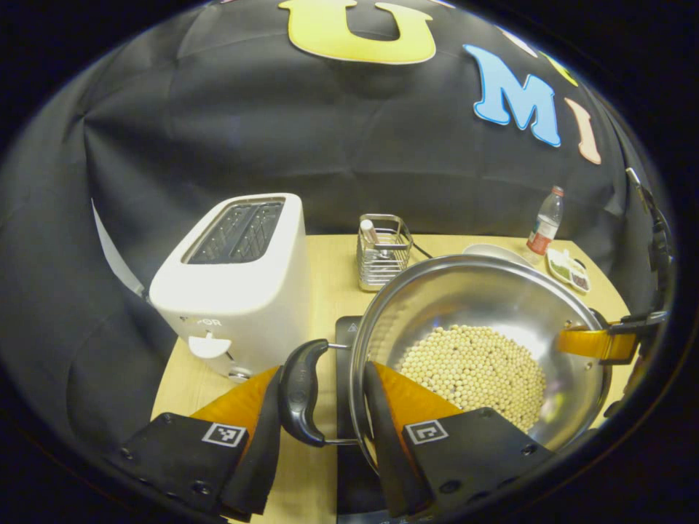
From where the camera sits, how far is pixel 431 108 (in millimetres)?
369

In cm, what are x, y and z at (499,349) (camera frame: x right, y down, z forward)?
(17.8, 11.2, 21.0)

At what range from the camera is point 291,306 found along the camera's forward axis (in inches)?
8.29

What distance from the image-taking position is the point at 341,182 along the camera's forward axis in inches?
18.07

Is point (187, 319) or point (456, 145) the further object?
point (456, 145)

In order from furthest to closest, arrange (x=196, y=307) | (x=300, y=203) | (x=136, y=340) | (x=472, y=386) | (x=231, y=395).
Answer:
(x=136, y=340) → (x=300, y=203) → (x=472, y=386) → (x=196, y=307) → (x=231, y=395)

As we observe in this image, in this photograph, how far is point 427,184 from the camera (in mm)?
479

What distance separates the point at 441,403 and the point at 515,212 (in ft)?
2.195

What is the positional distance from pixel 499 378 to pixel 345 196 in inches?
18.01

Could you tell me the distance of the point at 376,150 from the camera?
420mm

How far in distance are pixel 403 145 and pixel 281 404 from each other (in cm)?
50.4

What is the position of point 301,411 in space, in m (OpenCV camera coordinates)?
(-0.022, 0.088, 0.095)

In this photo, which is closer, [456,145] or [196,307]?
[196,307]

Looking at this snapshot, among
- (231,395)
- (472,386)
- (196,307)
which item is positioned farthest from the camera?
(472,386)

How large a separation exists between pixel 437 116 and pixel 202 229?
1.670ft

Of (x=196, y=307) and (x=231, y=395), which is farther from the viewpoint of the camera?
(x=196, y=307)

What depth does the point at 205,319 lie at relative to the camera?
0.502 ft

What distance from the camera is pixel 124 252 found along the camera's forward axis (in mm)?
442

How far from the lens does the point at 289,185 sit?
0.444 meters

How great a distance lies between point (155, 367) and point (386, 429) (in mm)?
660

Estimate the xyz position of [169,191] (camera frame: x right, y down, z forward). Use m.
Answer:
(-0.391, -0.181, 0.377)

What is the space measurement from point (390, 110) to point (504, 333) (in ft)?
1.553

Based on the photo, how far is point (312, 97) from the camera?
0.326 meters
